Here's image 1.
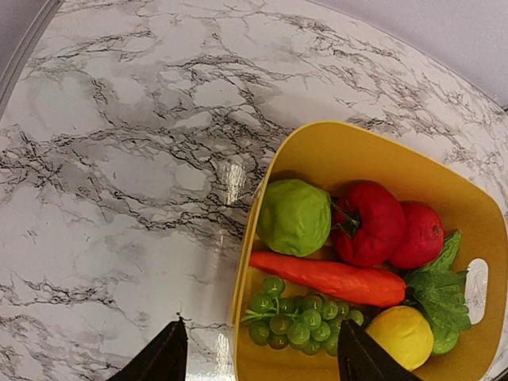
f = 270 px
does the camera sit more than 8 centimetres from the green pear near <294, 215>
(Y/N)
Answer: Y
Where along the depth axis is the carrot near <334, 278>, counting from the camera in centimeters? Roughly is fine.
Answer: Around 23 centimetres
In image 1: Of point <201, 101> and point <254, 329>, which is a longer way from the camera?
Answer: Point <201, 101>
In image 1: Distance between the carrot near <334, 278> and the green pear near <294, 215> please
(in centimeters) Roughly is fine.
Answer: Around 8 centimetres
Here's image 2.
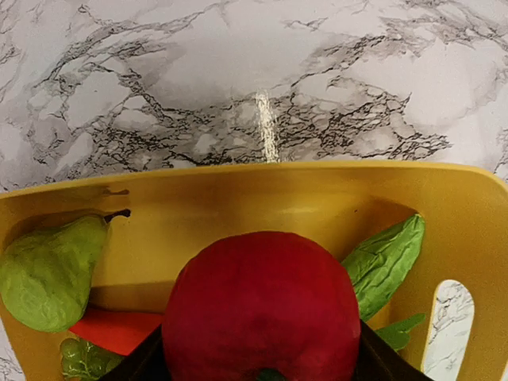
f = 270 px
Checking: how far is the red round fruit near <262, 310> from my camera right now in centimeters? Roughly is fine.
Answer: Around 7 centimetres
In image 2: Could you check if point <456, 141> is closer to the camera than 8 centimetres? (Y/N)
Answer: N
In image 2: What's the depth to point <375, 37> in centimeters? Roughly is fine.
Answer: Around 18 centimetres
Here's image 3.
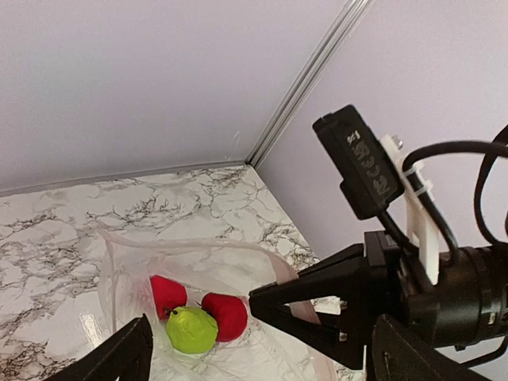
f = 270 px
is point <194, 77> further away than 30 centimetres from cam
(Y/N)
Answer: Y
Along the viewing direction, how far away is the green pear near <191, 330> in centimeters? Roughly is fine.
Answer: Around 29 centimetres
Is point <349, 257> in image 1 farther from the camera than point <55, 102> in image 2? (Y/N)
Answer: Y
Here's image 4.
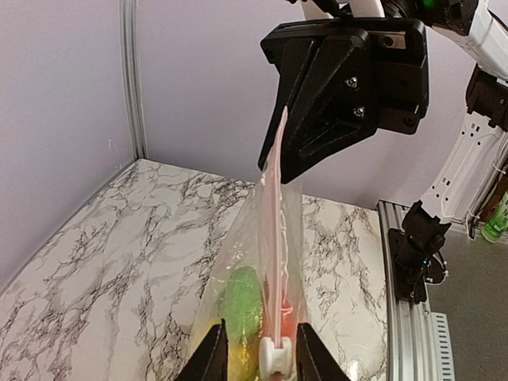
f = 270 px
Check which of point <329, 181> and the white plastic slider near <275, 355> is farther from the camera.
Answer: Point <329, 181>
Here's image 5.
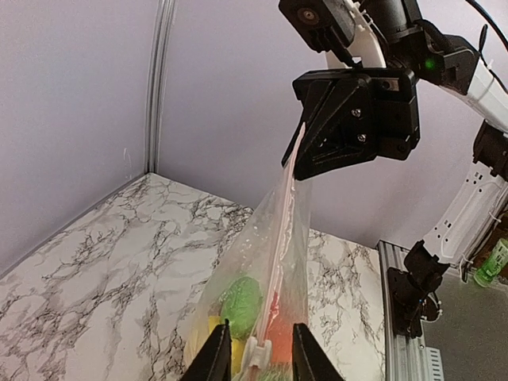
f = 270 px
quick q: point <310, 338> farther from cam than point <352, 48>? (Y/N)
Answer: N
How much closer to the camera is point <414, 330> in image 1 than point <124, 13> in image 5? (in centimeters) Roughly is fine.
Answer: 27 centimetres
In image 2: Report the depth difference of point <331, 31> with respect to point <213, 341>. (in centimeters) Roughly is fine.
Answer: Around 11 centimetres
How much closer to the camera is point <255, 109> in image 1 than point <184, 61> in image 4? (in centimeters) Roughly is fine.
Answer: 31 centimetres
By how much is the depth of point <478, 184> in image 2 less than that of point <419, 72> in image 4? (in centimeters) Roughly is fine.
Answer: 4 centimetres
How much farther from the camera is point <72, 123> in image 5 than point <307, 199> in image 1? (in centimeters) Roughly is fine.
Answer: 25 centimetres
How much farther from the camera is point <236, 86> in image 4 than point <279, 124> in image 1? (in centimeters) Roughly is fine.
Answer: 31 centimetres
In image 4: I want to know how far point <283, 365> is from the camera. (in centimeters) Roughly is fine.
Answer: Around 8 centimetres
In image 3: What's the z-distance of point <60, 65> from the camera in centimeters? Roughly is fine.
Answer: Around 29 centimetres
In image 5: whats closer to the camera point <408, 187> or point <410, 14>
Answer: Point <410, 14>
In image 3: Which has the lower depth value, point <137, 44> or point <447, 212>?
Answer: Point <137, 44>
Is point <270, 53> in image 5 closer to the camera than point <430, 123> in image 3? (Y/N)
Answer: N
